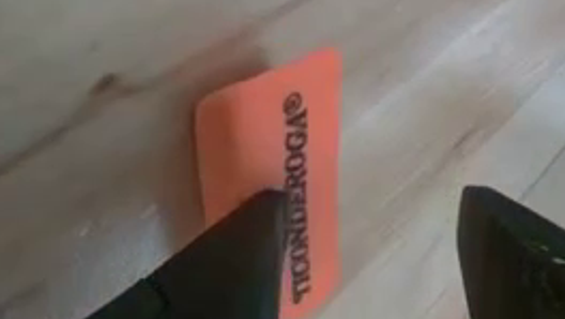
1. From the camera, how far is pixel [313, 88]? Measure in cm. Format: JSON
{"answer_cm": 11.9}
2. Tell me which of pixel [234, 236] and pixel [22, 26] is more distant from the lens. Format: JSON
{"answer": "pixel [234, 236]"}
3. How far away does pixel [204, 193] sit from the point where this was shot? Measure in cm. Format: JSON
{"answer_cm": 10.6}
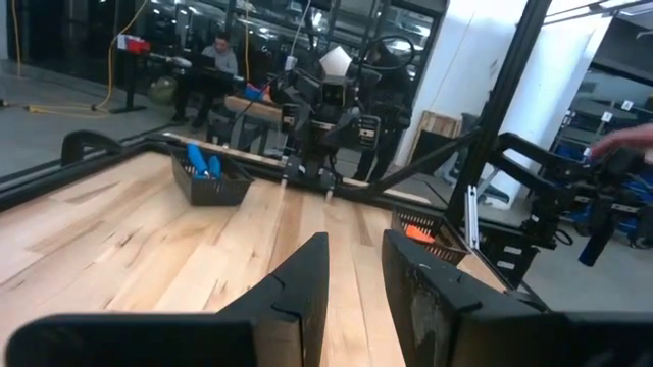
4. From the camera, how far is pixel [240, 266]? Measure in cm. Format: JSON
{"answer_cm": 42.2}
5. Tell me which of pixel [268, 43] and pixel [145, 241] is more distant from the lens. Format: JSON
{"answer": "pixel [268, 43]"}
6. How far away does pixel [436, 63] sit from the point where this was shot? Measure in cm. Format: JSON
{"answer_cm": 411.1}
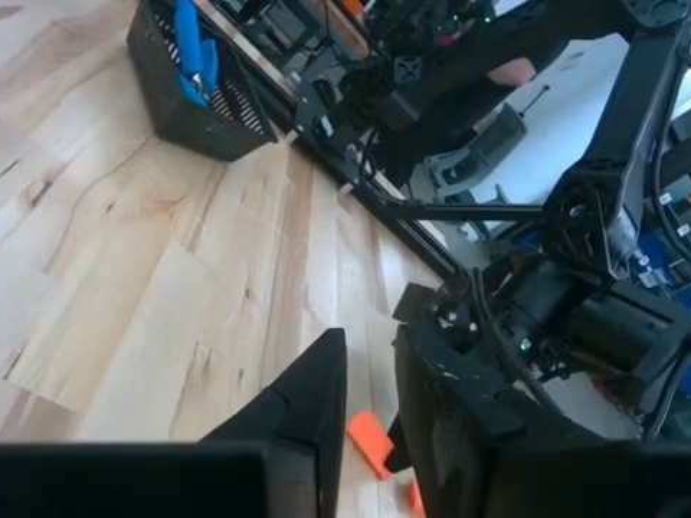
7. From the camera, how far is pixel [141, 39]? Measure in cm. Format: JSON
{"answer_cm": 41.8}
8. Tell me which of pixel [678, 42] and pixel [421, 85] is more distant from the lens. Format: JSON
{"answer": "pixel [421, 85]"}
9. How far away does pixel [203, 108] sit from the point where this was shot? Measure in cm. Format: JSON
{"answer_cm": 38.0}
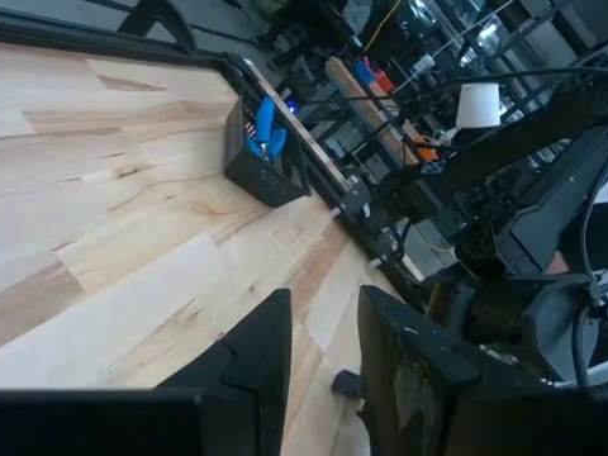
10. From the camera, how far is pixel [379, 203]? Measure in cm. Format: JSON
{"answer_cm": 68.4}
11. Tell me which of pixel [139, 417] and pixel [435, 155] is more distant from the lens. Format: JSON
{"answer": "pixel [435, 155]"}
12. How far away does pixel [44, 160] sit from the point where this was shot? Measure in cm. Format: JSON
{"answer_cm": 30.2}
